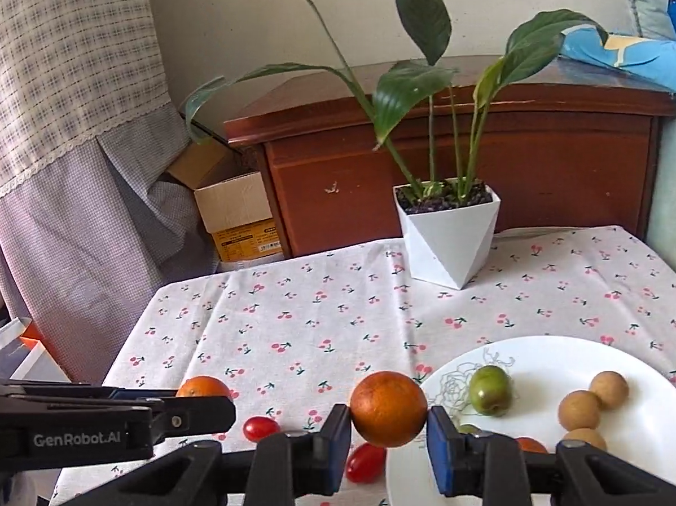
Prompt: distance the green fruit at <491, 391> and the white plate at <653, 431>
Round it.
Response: 0.12 metres

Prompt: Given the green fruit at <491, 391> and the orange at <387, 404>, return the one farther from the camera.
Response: the green fruit

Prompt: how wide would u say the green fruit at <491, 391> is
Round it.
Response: 0.03 metres

